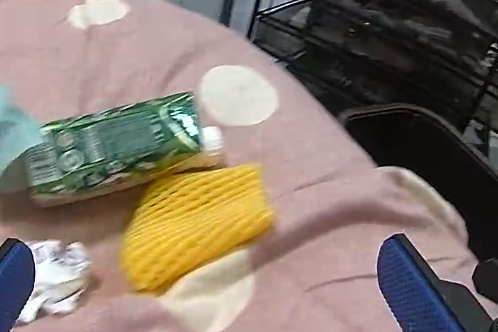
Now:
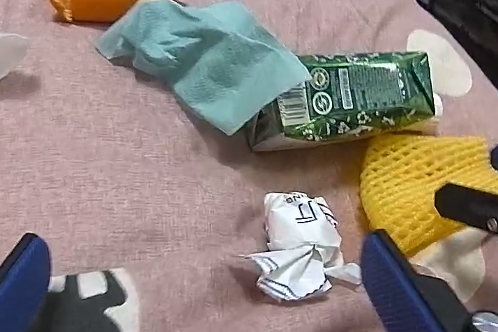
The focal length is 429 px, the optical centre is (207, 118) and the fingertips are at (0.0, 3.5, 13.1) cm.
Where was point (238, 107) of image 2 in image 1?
out of view
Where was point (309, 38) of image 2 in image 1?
[93, 100]
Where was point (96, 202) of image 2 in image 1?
out of view
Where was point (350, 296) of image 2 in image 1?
[52, 324]
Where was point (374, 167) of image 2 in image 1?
[142, 209]
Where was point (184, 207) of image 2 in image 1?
out of view
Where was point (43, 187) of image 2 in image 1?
out of view
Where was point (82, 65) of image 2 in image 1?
out of view
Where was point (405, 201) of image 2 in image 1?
[150, 239]
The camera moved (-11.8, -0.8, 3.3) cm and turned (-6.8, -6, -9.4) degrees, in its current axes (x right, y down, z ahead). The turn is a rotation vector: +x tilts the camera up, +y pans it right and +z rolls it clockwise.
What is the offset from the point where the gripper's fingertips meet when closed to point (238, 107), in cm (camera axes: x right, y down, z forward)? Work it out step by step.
In image 1: out of view, so can't triangulate
Depth by eye ≈ 20.6 cm
Right of the camera = (x − centre x) × depth ÷ focal length = (238 − 207) × 20.6 ÷ 429 = 1.5 cm
Down from the camera = (y − centre y) × depth ÷ focal length = (107 − 118) × 20.6 ÷ 429 = -0.5 cm
From the fingertips = (right, down, depth) − fingertips = (1.5, -0.5, 20.6) − (0.0, 3.5, 13.1) = (1.5, -4.0, 7.5) cm
Between the fingers? no
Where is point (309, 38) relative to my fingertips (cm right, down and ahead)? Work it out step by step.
In image 1: (93, 100)
Lens distortion: small
Without the rotation = (93, 100) rotated by (6.8, 6, 9.4) degrees = (147, 35)
Parallax in x = 147 − 309 = -162 px
Pixels from centre = 147 − 207 = -60 px
Depth = (focal length × move right − pixels from centre × move ahead) ÷ parallax = (429 × (-11.8) − (-60) × 3.3) ÷ (-162) = (-5062.2 − (-198)) ÷ (-162) = -4864.2 ÷ (-162) = 30.0 cm
Right of the camera ≈ 7.4 cm
Down from the camera ≈ -5.8 cm
From the fingertips = (right, down, depth) − fingertips = (7.4, -5.8, 30.0) − (0.0, 3.5, 13.1) = (7.4, -9.3, 16.9) cm
Between the fingers? no
